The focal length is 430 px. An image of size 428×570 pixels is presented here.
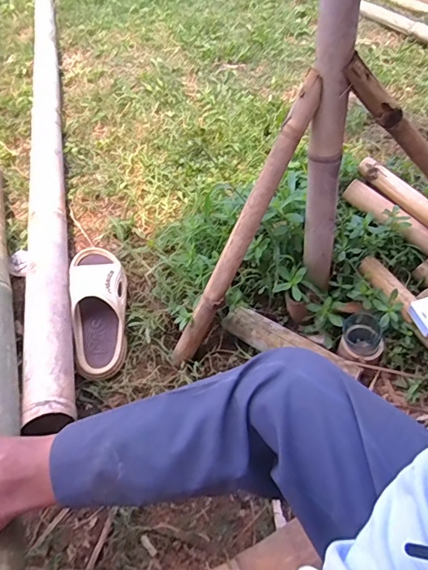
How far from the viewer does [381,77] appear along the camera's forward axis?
1337mm

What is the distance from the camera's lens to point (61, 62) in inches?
63.65

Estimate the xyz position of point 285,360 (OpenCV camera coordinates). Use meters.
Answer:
(0.085, 0.085, 0.520)

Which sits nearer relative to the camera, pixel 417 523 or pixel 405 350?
pixel 417 523

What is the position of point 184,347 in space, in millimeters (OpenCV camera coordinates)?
(-52, 114, 868)

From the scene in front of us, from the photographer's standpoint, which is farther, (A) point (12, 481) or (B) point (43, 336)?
(B) point (43, 336)

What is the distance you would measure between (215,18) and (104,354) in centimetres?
151.4

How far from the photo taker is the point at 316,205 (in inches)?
29.53

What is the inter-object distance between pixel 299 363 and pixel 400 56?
4.713 ft

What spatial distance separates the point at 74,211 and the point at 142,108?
0.452 meters

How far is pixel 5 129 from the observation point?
1.394 meters

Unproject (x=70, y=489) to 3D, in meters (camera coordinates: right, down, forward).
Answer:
(-0.158, 0.224, 0.547)

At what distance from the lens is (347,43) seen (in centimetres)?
53.3

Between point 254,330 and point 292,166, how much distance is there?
1.407ft

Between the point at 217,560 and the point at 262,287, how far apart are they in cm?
45.0

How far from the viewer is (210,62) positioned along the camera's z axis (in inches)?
57.98

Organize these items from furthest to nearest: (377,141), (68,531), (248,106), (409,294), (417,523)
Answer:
1. (248,106)
2. (377,141)
3. (409,294)
4. (68,531)
5. (417,523)

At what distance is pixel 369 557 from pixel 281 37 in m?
1.699

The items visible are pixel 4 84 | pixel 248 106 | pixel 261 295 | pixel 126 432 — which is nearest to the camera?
pixel 126 432

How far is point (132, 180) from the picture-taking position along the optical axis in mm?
1118

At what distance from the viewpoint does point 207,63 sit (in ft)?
4.827

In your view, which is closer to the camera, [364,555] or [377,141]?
[364,555]

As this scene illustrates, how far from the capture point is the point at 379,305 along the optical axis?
80.8 centimetres
